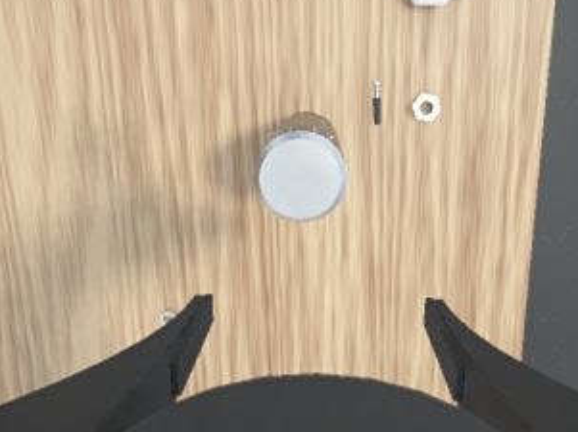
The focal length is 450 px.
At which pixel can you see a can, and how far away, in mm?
(302, 169), 246 mm

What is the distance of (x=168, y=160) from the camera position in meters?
0.387

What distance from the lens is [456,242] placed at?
0.393 m

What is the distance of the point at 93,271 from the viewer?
424mm

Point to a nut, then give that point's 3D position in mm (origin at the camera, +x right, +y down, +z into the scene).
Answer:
(433, 110), at (117, -86, 350)

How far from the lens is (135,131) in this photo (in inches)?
15.01

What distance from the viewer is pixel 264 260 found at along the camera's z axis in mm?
410

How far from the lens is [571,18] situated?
42.50 inches

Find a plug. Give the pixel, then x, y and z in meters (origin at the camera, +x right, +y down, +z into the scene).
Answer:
(377, 106), at (0.072, -0.090, 0.354)

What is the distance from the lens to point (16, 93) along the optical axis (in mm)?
378
